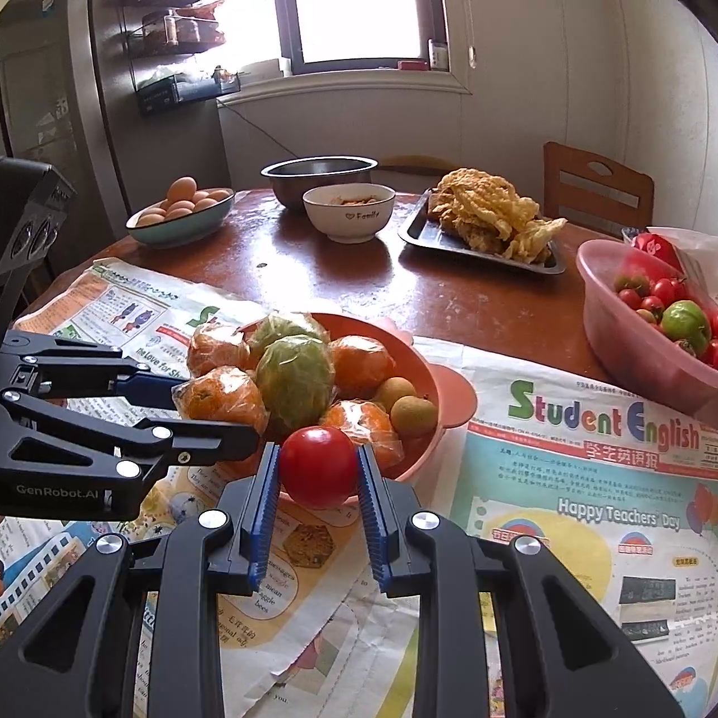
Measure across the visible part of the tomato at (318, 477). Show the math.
Actual size ≈ 3.0 cm
Edge pixels: (314, 425), (322, 509)
Apparent size = √((322 − 314)² + (509 − 425)²) = 84 px
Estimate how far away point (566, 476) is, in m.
0.161
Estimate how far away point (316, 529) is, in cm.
16.2
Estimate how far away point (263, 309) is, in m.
0.300
